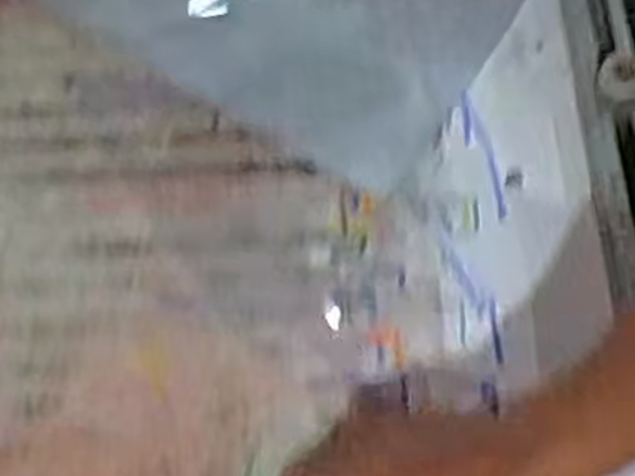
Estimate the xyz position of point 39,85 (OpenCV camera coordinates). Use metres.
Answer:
(-0.174, -0.096, 0.697)

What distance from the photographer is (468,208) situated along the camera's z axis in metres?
0.649

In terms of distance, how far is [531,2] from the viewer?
71.7 centimetres

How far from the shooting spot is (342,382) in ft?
1.962

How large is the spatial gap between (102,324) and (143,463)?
8.2 cm

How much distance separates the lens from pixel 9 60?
705 mm

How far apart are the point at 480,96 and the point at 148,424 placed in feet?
0.951

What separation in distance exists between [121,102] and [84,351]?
0.167 metres

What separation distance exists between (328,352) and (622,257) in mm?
176

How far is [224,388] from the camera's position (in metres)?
0.596

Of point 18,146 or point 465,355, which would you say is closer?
point 465,355

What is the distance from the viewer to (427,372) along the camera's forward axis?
60.1 centimetres

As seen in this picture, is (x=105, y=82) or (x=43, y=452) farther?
(x=105, y=82)

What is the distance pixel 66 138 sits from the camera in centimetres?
67.9

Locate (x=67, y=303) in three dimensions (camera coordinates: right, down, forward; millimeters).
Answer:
(-139, 36, 626)

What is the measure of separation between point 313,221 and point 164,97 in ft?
0.431

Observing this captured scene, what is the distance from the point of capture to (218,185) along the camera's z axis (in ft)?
2.174

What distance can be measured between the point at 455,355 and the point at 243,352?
0.117 m

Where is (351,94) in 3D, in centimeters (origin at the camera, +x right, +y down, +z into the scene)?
(2.2, -9.3, 70.0)

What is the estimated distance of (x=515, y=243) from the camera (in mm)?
632
